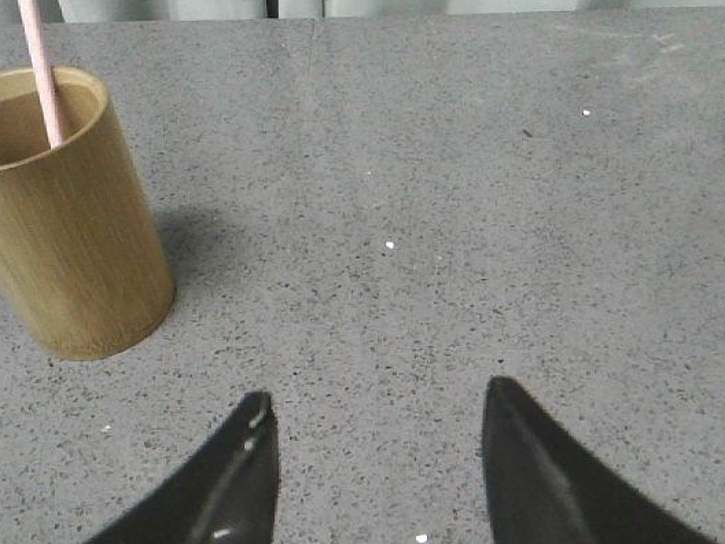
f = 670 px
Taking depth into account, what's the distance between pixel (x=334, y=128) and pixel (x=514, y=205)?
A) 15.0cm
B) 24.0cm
A)
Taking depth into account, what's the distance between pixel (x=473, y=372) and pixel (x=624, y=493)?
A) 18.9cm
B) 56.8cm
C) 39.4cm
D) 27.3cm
D)
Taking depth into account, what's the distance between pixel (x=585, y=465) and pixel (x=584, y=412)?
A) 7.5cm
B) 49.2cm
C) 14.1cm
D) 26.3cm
D)
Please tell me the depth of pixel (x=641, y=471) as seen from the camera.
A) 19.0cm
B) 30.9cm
B)
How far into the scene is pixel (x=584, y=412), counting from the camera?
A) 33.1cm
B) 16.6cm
A)
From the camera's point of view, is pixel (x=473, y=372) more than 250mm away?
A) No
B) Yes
B)
